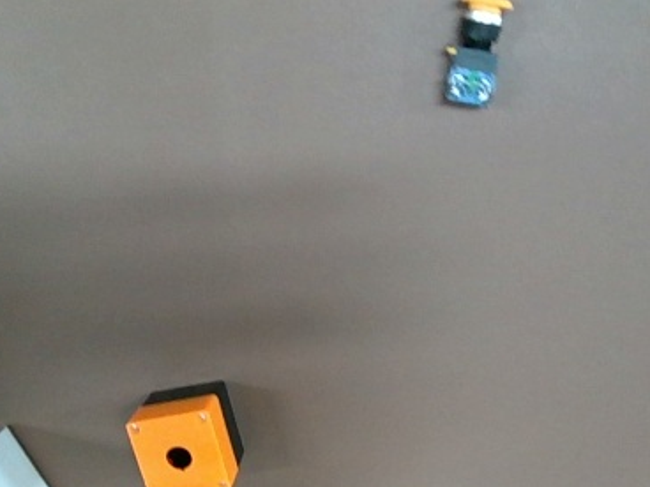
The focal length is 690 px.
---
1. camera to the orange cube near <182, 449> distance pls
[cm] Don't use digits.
fifty-eight centimetres
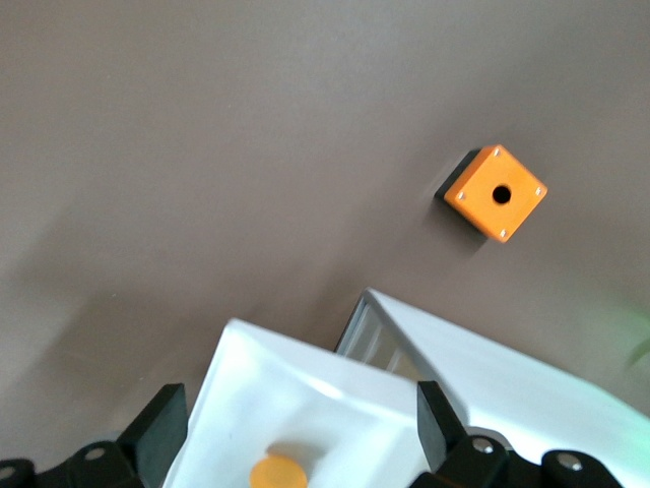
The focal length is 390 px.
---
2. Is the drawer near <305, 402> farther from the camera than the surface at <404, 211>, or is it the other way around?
the surface at <404, 211>
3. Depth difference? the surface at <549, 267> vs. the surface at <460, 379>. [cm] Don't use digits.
twenty-four centimetres
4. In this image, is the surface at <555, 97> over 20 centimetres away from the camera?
yes
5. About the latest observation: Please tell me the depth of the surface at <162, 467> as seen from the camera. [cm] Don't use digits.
thirteen centimetres
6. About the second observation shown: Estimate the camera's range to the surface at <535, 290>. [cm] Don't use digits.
fifty-one centimetres
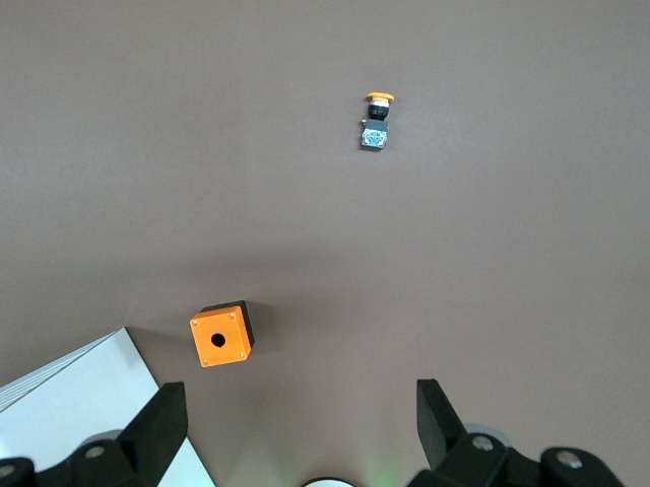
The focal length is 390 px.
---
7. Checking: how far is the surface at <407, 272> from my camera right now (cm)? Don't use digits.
sixty-three centimetres
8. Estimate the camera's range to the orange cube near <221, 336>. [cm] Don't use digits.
sixty centimetres
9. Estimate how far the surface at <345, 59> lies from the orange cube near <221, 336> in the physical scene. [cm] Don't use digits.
forty-six centimetres
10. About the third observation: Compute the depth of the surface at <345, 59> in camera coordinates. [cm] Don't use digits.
fifty-eight centimetres
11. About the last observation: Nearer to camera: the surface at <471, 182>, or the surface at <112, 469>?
the surface at <112, 469>
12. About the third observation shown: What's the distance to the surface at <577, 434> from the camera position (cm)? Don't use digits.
sixty-six centimetres
